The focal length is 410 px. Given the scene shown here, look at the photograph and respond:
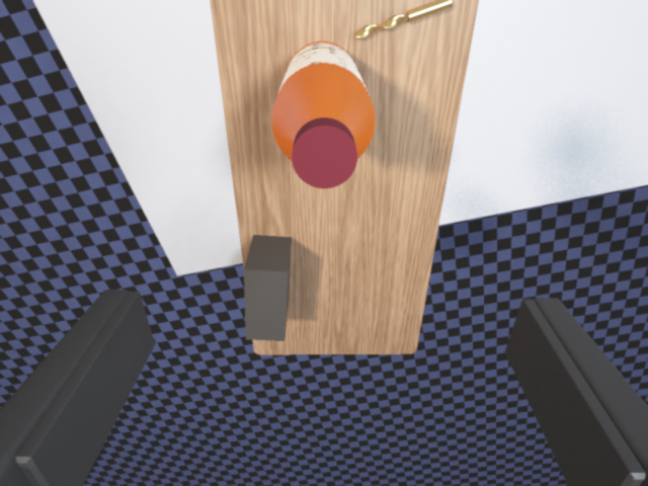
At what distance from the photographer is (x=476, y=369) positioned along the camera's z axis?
182.2 centimetres

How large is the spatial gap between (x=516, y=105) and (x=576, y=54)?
2.19 inches

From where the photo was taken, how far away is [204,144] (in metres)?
0.365

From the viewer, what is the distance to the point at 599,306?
1.629 metres

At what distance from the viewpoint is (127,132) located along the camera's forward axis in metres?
0.359

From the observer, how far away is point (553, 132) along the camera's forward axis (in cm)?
36.2

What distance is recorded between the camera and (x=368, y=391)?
1.898 m

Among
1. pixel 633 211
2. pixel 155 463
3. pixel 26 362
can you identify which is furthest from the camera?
pixel 155 463

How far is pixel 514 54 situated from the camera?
328mm

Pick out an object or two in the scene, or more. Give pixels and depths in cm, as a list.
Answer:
- bottle [323, 100]: 20.0 cm
- block [267, 288]: 37.7 cm

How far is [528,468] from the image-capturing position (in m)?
2.267

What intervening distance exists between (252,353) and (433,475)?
53.69 inches

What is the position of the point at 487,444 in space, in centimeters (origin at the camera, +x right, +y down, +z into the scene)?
(86.4, 106.7, 214.2)

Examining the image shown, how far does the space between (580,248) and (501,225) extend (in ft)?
1.076

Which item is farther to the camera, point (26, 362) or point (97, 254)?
point (26, 362)

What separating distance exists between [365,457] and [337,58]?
7.641ft

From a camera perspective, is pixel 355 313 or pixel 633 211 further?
pixel 633 211

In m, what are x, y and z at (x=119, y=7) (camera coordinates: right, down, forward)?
(-0.155, -0.179, 0.308)
